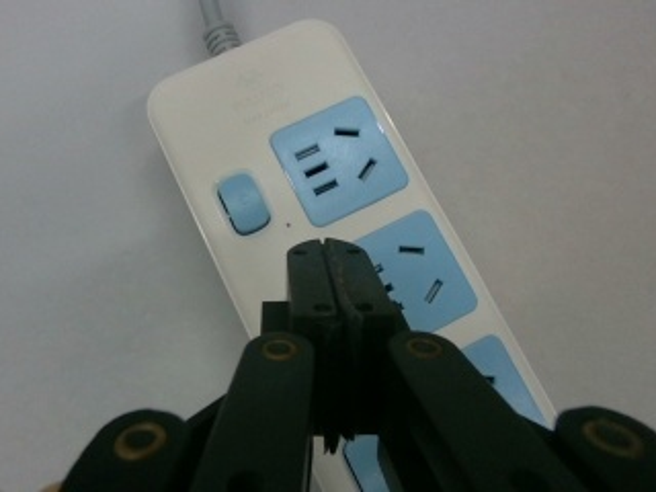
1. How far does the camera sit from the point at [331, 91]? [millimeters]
I'd say 145 mm.
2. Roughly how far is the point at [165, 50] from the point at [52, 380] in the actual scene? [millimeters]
The distance is about 132 mm.
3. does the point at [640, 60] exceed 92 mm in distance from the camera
Yep
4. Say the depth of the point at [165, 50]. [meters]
Depth: 0.173 m.
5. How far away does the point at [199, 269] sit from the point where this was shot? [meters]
Looks like 0.159 m.
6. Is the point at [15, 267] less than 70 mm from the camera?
Nope
